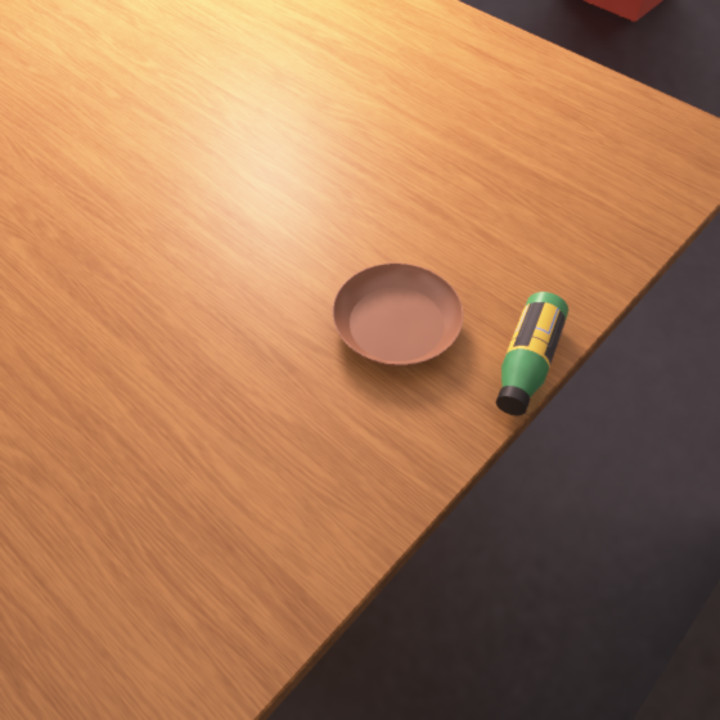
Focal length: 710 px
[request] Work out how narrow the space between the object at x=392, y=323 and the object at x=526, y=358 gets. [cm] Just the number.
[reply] 5.2
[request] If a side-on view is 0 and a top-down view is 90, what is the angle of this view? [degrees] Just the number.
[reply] 54
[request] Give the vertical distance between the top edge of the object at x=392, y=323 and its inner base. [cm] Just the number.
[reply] 2.1
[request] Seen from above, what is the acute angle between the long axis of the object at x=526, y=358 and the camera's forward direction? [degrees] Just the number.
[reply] 23
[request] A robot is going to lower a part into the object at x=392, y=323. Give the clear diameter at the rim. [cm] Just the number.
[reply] 13.5
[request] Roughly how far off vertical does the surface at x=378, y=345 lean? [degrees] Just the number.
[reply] 90
